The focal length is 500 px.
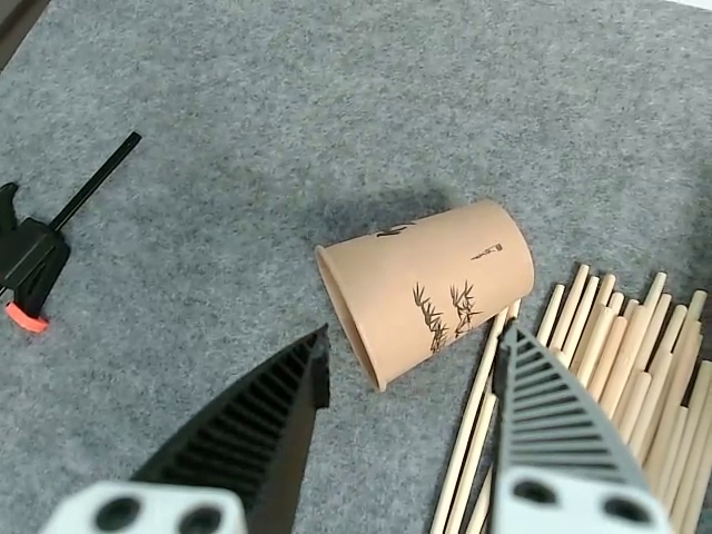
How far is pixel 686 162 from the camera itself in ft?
0.931

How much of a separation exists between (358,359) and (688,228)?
19.1cm

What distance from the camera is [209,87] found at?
13.26 inches

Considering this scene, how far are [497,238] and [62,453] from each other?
9.93 inches

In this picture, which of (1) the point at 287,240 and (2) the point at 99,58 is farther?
(2) the point at 99,58

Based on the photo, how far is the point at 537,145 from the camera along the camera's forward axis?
0.298 meters

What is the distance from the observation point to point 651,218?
0.277m

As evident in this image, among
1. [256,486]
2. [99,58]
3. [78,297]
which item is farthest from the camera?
[99,58]

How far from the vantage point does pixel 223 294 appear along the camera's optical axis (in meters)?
0.289

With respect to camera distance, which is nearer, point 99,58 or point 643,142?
point 643,142

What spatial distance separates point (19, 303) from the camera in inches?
11.34

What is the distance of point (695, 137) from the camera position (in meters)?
0.288

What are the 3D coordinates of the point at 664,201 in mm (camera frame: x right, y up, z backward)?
(170, 35, -279)

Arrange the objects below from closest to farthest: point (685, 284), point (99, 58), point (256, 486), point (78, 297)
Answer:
point (256, 486) → point (685, 284) → point (78, 297) → point (99, 58)

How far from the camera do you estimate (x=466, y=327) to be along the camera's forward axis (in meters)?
0.230

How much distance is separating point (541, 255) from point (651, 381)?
0.081 m

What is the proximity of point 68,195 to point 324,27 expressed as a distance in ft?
0.658

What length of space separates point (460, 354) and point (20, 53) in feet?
1.221

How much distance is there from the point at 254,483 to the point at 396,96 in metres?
0.279

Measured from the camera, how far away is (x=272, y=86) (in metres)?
0.332

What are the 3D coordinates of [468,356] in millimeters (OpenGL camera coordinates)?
(59, -47, -263)

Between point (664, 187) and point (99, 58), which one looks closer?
point (664, 187)

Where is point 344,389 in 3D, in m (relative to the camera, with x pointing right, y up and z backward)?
(-0.006, -0.065, -0.265)
